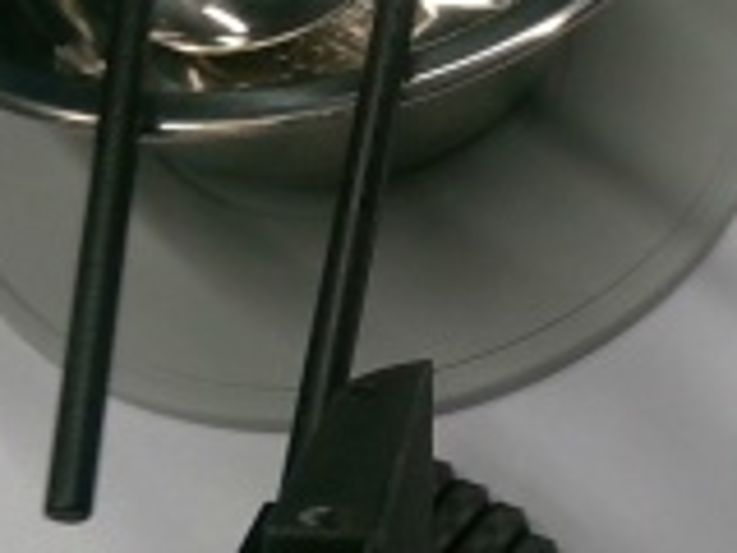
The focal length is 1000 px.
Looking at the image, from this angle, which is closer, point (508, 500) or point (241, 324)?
point (508, 500)

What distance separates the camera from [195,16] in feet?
0.67

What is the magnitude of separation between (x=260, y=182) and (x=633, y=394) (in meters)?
0.07

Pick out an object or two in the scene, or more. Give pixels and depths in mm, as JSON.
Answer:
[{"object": "round grey disc", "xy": [573, 251], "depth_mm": 166}]

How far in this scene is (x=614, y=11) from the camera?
195 mm

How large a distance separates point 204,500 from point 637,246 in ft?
0.27

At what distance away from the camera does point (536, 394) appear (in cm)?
15.7

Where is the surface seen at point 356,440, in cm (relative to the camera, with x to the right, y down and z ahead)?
(-0.1, 1.4, 8.3)

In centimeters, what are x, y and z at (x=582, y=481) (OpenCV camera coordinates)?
(3.2, 3.1, 14.7)

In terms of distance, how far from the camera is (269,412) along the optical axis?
0.16 meters

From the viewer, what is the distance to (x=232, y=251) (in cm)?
17.8

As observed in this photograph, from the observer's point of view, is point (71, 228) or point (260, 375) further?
point (71, 228)

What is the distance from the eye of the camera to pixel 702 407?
0.492 ft

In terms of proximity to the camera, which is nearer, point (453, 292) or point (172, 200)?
point (453, 292)

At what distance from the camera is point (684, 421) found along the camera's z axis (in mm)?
149

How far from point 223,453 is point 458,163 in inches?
2.54

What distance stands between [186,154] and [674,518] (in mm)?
100

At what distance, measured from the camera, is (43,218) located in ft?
0.62
